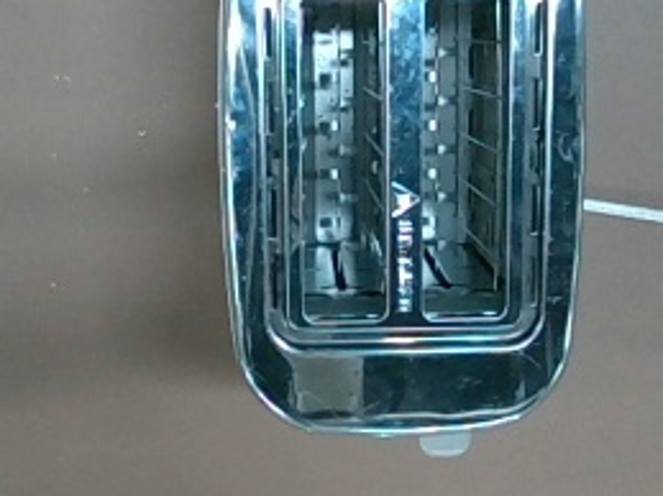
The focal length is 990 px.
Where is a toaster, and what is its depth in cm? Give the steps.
Location: (403, 172)
Opposite edges: (221, 145), (582, 145)
Size in the image = 582 - 221 = 361 px
Real size: about 15.4 cm
Depth = focal length * real size / size in the image = 990 * 15.4 / 361 = 42.2 cm
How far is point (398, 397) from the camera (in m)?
0.44
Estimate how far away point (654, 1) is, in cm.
58.9
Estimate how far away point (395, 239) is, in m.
0.43
